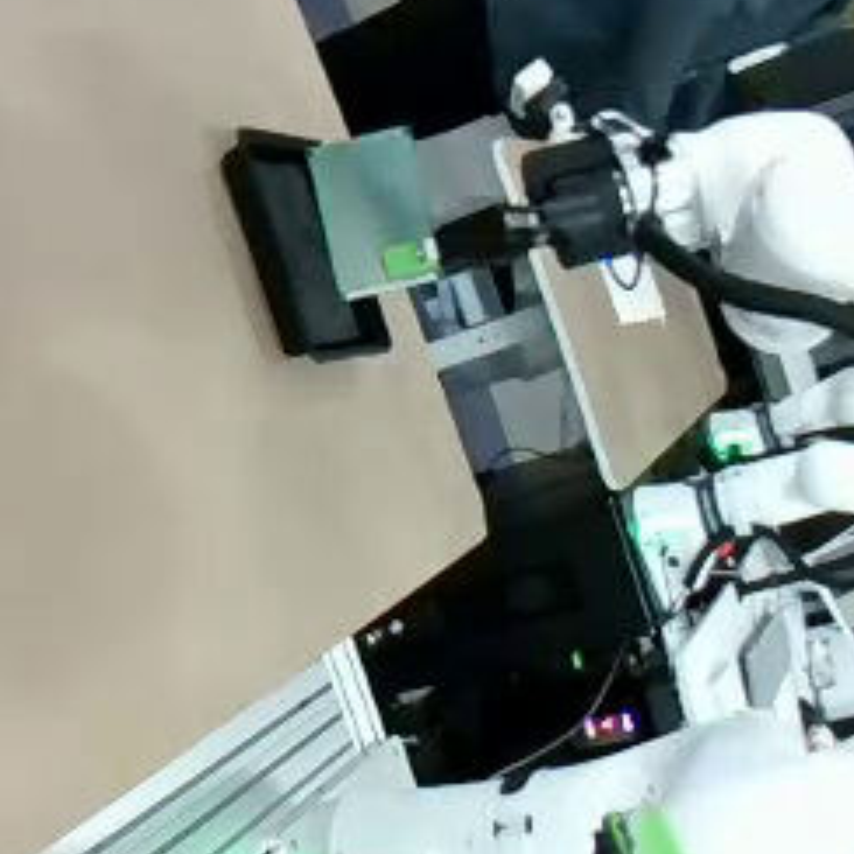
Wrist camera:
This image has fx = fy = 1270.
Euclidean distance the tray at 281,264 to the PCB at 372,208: 9 cm
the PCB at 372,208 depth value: 96 cm
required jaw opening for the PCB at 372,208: 8 cm
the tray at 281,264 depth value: 94 cm
